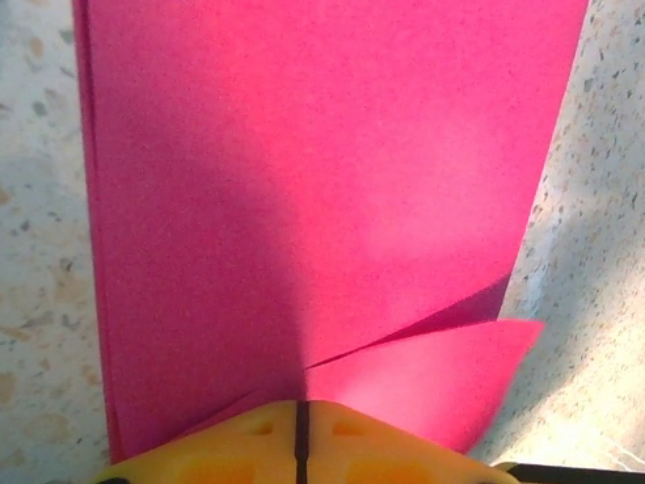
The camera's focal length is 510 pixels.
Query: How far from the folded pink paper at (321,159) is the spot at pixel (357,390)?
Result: Straight-line distance, the spot at pixel (357,390) to the folded pink paper at (321,159): 5.1 centimetres.
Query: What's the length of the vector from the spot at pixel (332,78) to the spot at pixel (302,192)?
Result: Taking depth into account, the spot at pixel (332,78) and the spot at pixel (302,192) are 1.6 centimetres apart.
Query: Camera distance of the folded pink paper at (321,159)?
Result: Seen from the camera, the folded pink paper at (321,159) lies at a depth of 7.4 centimetres.
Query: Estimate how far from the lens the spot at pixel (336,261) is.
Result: The spot at pixel (336,261) sits 8.5 centimetres from the camera.
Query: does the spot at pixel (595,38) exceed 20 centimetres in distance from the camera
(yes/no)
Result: No.
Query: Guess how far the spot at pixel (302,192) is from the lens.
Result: The camera is separated from the spot at pixel (302,192) by 7.4 centimetres.
